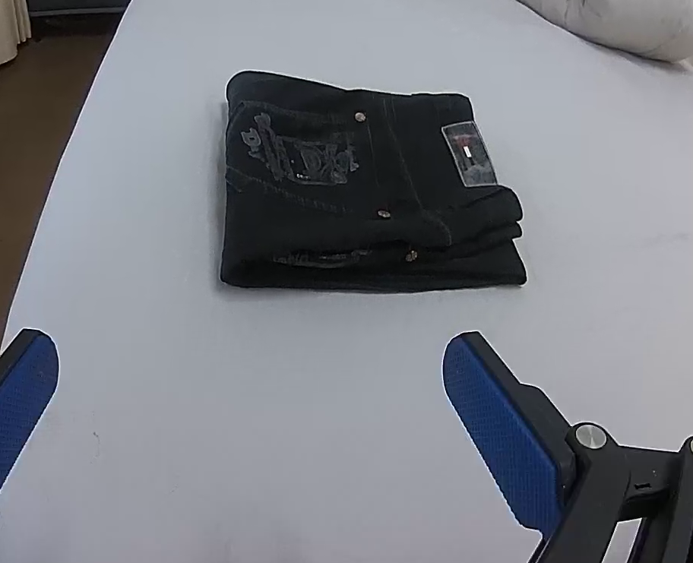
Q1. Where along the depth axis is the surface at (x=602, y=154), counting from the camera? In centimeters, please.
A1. I'd say 59.5 cm.

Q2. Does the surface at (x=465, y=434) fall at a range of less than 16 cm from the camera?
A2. No.

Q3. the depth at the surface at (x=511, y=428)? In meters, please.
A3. Roughly 0.089 m from the viewpoint.

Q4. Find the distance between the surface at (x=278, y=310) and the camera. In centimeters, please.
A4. The camera is 32.4 cm from the surface at (x=278, y=310).

